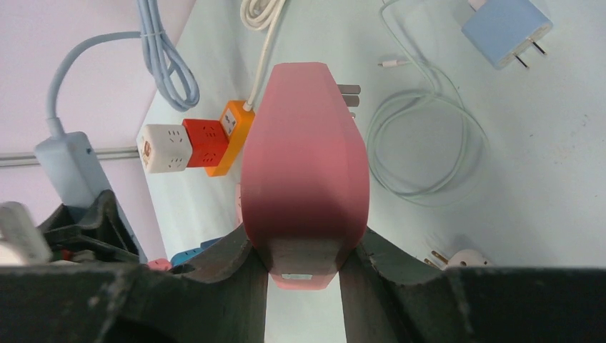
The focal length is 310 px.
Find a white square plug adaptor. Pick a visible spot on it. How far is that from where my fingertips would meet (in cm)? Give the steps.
Where the fingertips would meet: pixel (304, 208), depth ≈ 14.9 cm
White square plug adaptor: pixel (165, 146), depth ≈ 43.8 cm
Forward = object depth - fingertip depth = 43.8 - 14.9 = 28.9 cm
Right of the fingertips ≈ -20.0 cm
Down from the fingertips ≈ -5.5 cm
Distance = √(forward² + right² + down²) = √(28.9² + (-20.0)² + (-5.5)²) = 35.6 cm
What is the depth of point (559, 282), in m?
0.033
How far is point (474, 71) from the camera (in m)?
0.265
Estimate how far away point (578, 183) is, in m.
0.224
